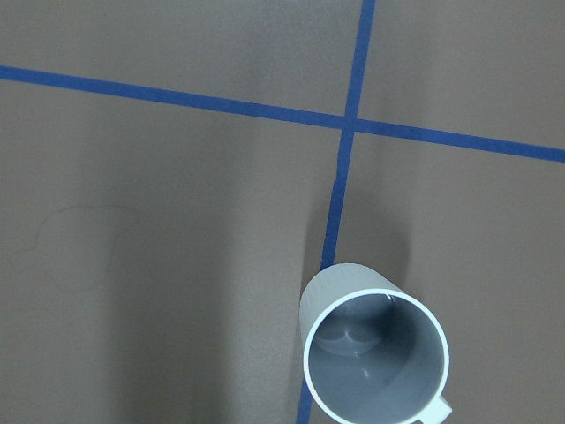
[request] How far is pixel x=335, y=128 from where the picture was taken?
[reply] I'd estimate 313 millimeters.
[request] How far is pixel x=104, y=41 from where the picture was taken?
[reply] I'd estimate 306 millimeters.
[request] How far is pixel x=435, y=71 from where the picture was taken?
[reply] I'd estimate 312 millimeters.
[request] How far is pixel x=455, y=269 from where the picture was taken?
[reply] I'd estimate 322 millimeters.
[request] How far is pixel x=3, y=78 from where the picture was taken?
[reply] I'd estimate 305 millimeters.
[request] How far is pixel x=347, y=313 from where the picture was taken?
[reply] I'd estimate 315 millimeters.
